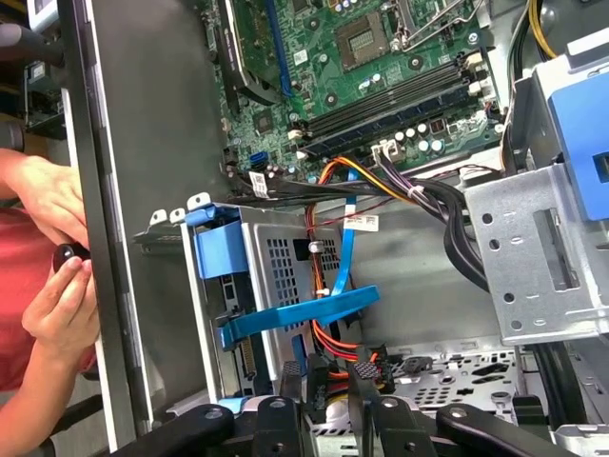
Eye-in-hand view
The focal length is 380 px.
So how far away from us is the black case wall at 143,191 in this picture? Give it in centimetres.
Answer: 26.1 centimetres
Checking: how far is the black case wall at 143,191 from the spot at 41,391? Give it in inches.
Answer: 18.0 inches
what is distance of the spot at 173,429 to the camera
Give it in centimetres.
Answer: 9.9 centimetres
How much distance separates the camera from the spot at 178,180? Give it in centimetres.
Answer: 30.6 centimetres
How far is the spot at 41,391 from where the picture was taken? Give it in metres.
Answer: 0.533 metres
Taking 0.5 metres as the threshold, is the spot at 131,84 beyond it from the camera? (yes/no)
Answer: no
